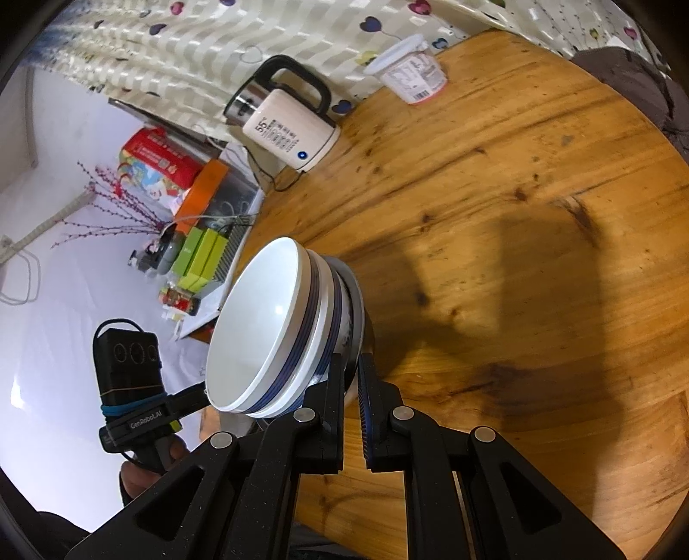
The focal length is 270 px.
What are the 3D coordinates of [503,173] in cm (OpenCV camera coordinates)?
(13.3, -9.9, 17.6)

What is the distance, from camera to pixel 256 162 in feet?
2.129

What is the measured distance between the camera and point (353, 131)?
17.84 inches

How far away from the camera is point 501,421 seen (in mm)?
118

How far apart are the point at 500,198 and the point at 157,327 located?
1382mm

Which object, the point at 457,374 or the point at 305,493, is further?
the point at 305,493

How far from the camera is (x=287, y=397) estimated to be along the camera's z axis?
12.0cm

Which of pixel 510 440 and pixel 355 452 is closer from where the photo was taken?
pixel 510 440

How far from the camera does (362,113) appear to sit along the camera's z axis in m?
0.475

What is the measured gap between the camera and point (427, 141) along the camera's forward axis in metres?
0.268

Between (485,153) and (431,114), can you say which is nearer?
(485,153)

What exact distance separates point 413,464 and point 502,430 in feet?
0.324

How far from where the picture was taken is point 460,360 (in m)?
0.154

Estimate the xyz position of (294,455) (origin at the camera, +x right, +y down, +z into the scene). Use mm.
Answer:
(-14, 45, 63)

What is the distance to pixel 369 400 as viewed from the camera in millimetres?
82

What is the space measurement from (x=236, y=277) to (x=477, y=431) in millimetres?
607

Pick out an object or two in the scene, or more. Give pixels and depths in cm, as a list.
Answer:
- white electric kettle (289, 129): 45.1 cm
- yogurt tub (411, 78): 27.7 cm

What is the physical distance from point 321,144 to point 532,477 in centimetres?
57.9
